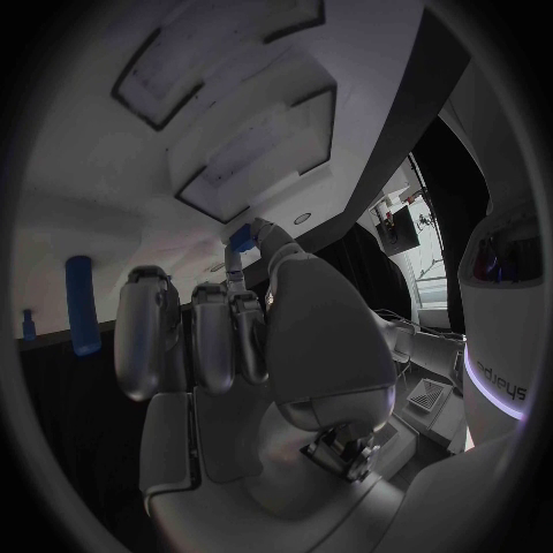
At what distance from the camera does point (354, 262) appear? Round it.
127 centimeters or so.
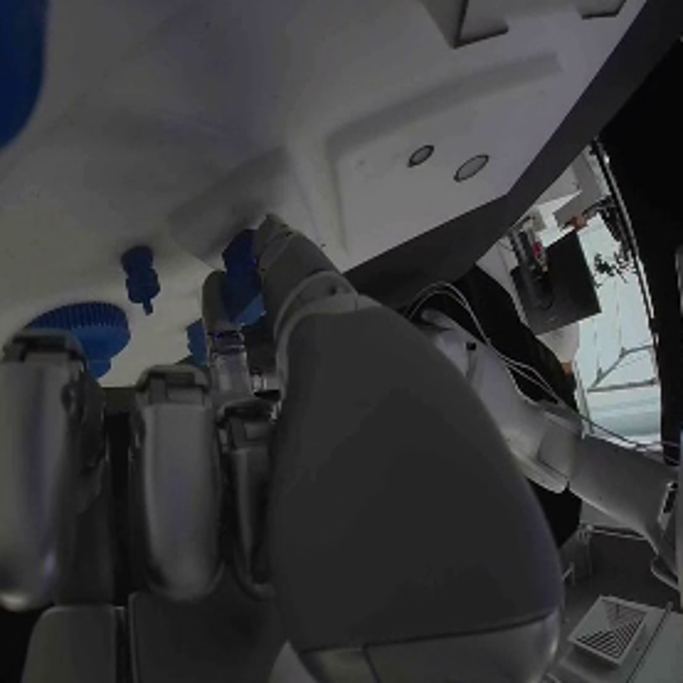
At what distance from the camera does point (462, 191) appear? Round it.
21 centimeters or so.
